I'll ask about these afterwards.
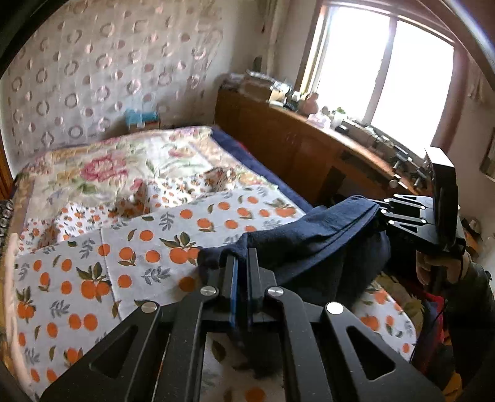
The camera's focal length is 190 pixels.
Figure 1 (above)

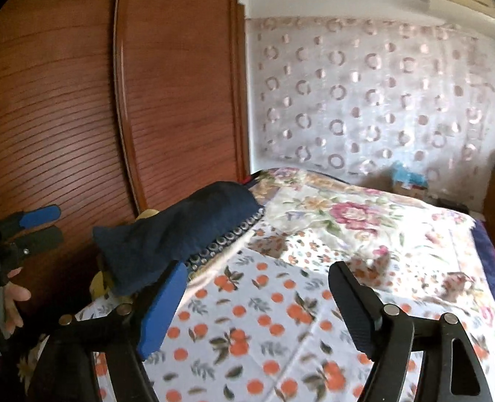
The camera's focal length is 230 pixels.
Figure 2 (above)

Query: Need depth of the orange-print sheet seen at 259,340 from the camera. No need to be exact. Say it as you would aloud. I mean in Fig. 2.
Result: Twenty-seven centimetres.
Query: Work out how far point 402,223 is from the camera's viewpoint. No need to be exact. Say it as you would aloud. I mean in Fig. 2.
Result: Ninety-four centimetres.
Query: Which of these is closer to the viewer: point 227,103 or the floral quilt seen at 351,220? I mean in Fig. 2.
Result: The floral quilt seen at 351,220.
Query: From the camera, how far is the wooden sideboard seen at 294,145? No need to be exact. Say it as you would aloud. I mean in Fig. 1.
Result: One hundred forty-two centimetres.
